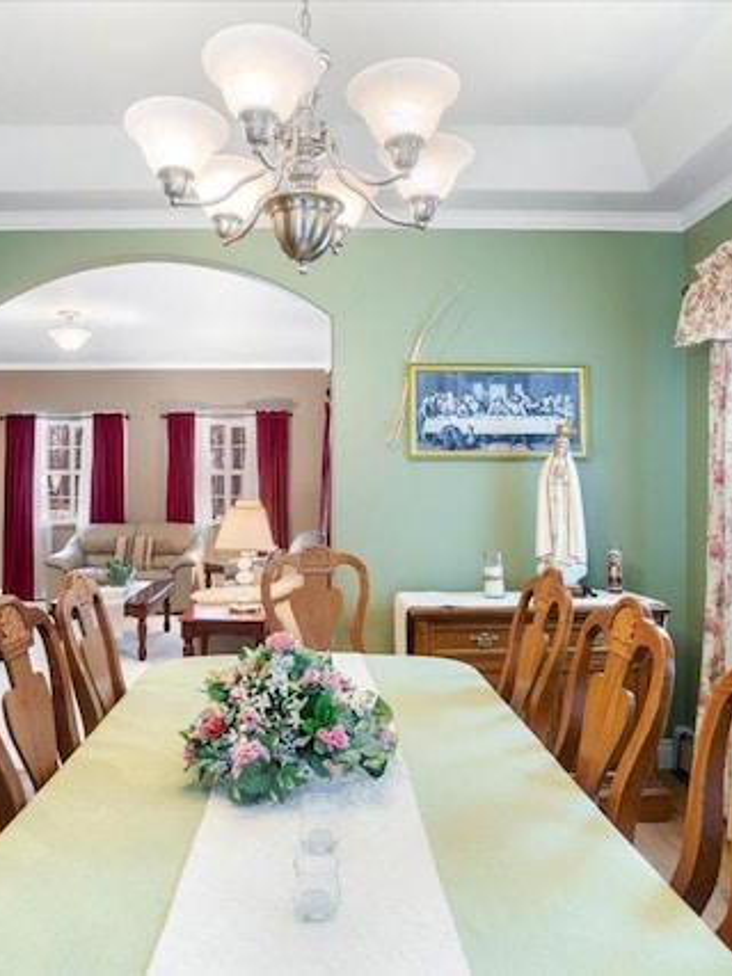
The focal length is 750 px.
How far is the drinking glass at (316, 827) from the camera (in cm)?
130.4
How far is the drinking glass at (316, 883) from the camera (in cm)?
100.2
